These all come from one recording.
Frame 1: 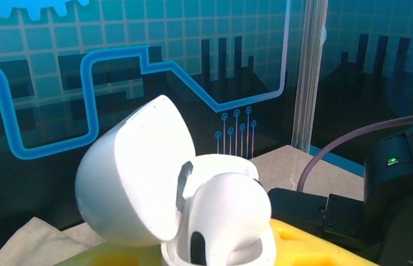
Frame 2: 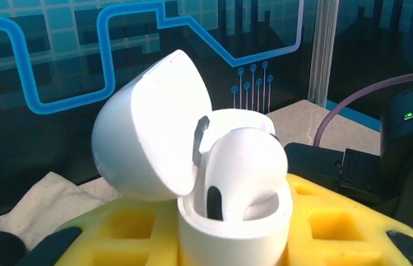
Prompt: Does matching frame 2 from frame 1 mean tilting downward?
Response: Yes

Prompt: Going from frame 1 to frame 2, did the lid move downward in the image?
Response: No

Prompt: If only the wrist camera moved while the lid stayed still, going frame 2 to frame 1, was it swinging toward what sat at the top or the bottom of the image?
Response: The top

